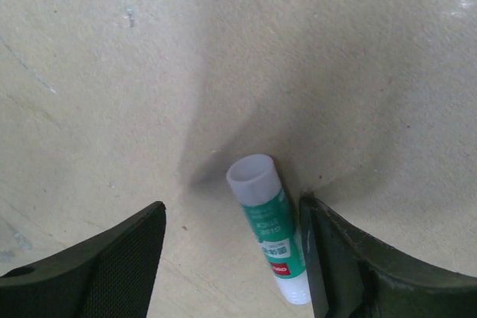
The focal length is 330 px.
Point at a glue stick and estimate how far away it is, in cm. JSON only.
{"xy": [269, 224], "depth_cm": 14.3}
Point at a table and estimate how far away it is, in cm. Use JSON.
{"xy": [448, 62], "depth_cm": 10.6}
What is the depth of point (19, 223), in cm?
21.8
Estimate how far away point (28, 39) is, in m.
0.133
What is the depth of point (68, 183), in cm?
18.2
